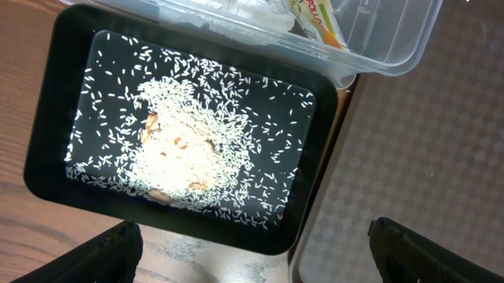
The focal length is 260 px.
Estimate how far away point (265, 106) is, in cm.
28.3
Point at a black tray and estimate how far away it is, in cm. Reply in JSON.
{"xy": [83, 20], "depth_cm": 24.3}
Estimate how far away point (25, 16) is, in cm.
26.6
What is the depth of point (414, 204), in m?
0.30
